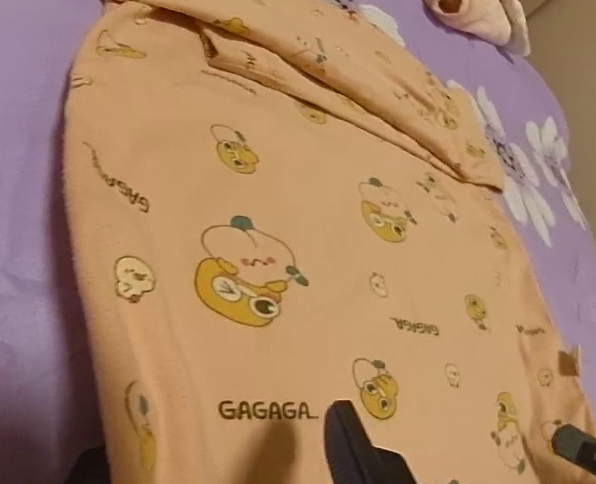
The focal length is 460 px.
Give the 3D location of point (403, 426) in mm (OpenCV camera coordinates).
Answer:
(44, 72, 169)

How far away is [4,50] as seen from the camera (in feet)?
0.48

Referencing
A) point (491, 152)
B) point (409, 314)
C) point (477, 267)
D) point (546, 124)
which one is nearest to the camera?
point (409, 314)

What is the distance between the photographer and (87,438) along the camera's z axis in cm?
9.6

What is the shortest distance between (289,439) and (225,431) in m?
0.02

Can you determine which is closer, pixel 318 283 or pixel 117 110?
pixel 117 110

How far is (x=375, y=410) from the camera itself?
16.3 cm

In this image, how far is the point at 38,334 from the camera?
4.03 inches

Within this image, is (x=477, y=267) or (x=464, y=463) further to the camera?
(x=477, y=267)

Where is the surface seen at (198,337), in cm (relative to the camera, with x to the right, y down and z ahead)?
(-2.9, 2.8, 13.2)

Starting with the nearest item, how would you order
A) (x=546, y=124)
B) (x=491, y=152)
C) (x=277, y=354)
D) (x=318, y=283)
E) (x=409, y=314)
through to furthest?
1. (x=277, y=354)
2. (x=318, y=283)
3. (x=409, y=314)
4. (x=491, y=152)
5. (x=546, y=124)

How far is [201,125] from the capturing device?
186 mm

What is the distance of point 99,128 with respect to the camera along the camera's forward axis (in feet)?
0.48

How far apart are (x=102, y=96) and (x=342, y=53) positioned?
23.4 cm

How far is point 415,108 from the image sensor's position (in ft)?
1.19

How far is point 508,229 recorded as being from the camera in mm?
363

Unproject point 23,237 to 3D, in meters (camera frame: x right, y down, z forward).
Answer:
(-0.077, -0.003, 0.114)

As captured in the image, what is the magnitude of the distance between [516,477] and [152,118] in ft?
0.82

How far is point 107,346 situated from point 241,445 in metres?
0.05

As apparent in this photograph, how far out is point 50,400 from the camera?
95 millimetres

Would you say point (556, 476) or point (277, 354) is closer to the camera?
point (277, 354)

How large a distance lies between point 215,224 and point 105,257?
0.05 meters

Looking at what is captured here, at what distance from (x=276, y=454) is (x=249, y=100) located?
0.547 feet
